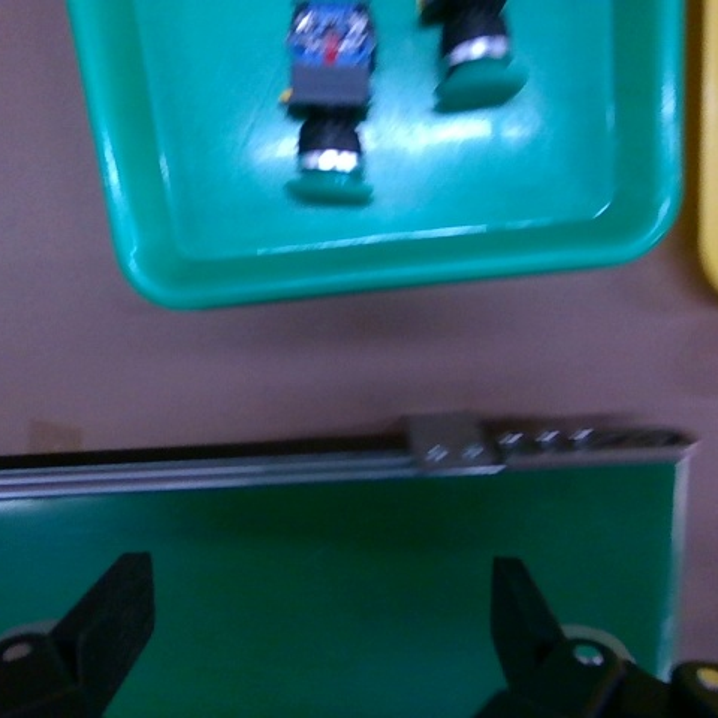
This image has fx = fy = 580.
Query: What lateral direction should the gripper take to approach the green tray at pixel (552, 180)?
Result: right
Query: Suppose the gripper extends 29 centimetres forward. Do the fingertips end up beyond the point level with the green tray at pixel (552, 180)? (yes/no)
Result: yes
Query: which vertical way in the frame should the gripper move to stay clear of the green tray at pixel (552, 180)?
Result: down
